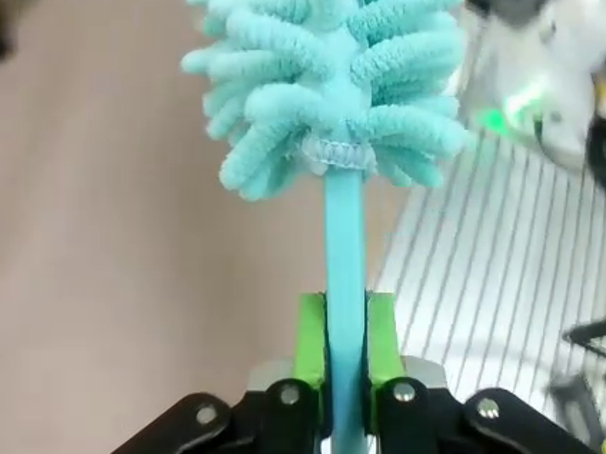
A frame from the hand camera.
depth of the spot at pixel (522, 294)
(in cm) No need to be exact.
70 cm
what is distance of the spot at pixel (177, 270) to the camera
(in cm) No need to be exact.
45 cm
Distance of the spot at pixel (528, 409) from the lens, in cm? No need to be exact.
10 cm
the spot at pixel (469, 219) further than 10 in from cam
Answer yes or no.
yes
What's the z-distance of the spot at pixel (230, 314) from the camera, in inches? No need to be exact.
18 in
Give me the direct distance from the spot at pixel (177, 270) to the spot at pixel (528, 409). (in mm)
386 mm
